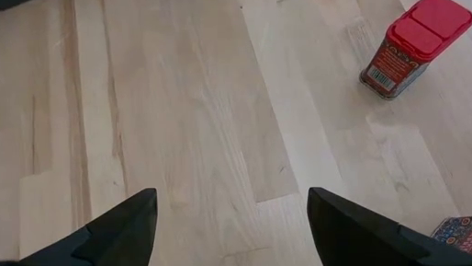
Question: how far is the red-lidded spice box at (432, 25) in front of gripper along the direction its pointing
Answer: 7.3 inches

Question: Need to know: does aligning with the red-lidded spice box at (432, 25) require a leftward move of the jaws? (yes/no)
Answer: no

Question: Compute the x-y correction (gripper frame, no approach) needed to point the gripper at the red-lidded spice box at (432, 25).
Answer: 7.6 inches to the right, 2.6 inches up

